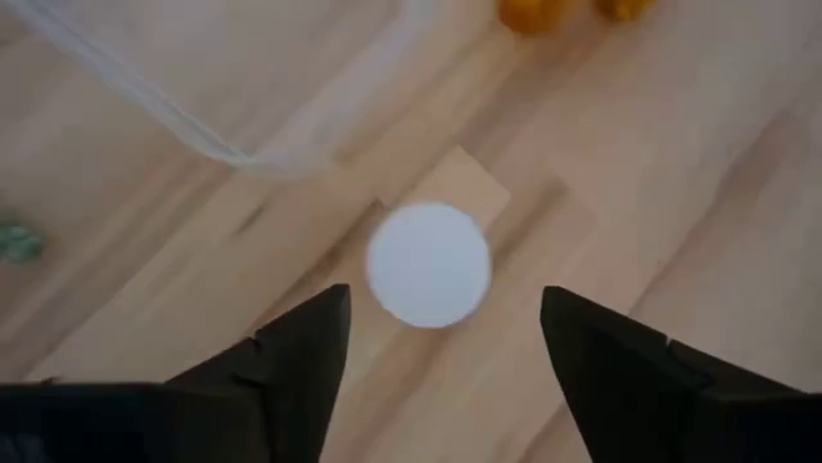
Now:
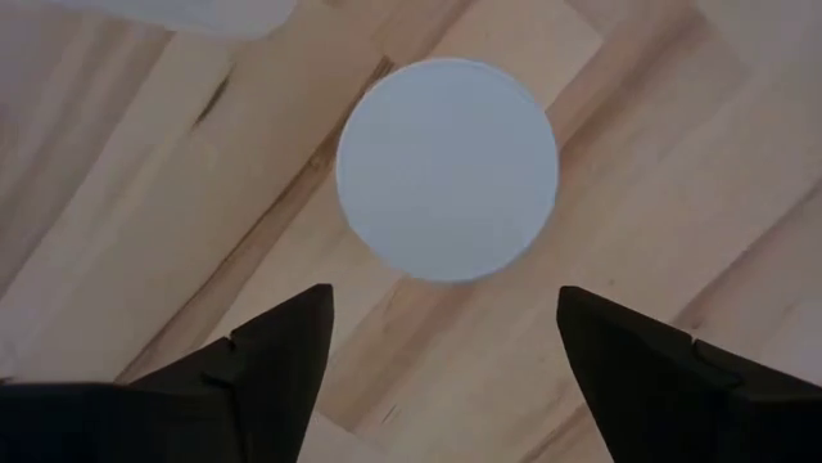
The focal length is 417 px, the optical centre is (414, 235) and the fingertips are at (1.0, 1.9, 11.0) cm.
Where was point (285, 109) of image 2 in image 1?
[305, 226]
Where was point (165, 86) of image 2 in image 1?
[219, 206]
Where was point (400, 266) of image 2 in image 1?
[402, 317]
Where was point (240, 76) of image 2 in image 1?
[274, 204]
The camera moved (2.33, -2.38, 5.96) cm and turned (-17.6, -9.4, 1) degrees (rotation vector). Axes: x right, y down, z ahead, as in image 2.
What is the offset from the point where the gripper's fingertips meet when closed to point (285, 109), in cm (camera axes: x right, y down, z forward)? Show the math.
Same point in image 1: (305, 226)
Lens distortion: small
With the camera's turn undone = (305, 226) rotated by (17.6, 9.4, -1) degrees = (371, 96)
Disparity in x = 371 - 285 = 86 px
Pixels from centre = 371 - 414 = -43 px
Depth = (focal length * move right - pixels from centre * move ahead) / disparity = (417 * 2.33 - (-43) * 5.96) / 86 = (971.61 - (-256.28)) / 86 = 1227.89 / 86 = 14.3 cm
Right of the camera = (x - centre x) * depth / focal length = (285 - 414) * 14.3 / 417 = -4.4 cm
Down from the camera = (y - centre y) * depth / focal length = (109 - 235) * 14.3 / 417 = -4.3 cm
Offset = (right, down, depth) - fingertips = (-4.4, -4.3, 14.3) - (1.0, 1.9, 11.0) = (-5.4, -6.2, 3.3) cm
Would the fingertips close on that exact spot? no
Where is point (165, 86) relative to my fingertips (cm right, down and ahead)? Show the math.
Same point in image 1: (219, 206)
Lens distortion: small
With the camera's turn undone = (219, 206) rotated by (17.6, 9.4, -1) degrees = (286, 79)
Disparity in x = 286 - 165 = 121 px
Pixels from centre = 286 - 414 = -128 px
Depth = (focal length * move right - pixels from centre * move ahead) / disparity = (417 * 2.33 - (-128) * 5.96) / 121 = (971.61 - (-762.88)) / 121 = 1734.49 / 121 = 14.3 cm
Right of the camera = (x - centre x) * depth / focal length = (165 - 414) * 14.3 / 417 = -8.5 cm
Down from the camera = (y - centre y) * depth / focal length = (86 - 235) * 14.3 / 417 = -5.1 cm
Offset = (right, down, depth) - fingertips = (-8.5, -5.1, 14.3) - (1.0, 1.9, 11.0) = (-9.5, -7.0, 3.3) cm
Would the fingertips close on that exact spot? no
